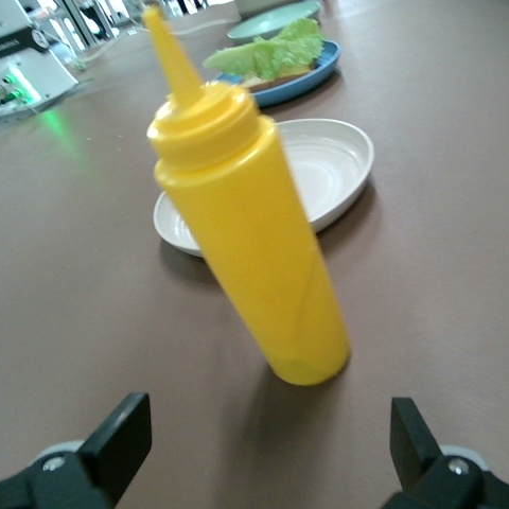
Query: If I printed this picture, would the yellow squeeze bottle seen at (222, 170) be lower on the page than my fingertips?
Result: No.
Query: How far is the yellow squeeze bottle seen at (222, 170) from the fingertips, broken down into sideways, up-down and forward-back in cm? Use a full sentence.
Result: In the tool frame, the yellow squeeze bottle is offset from the fingertips by 1.5 cm left, 9.0 cm up and 2.1 cm back.
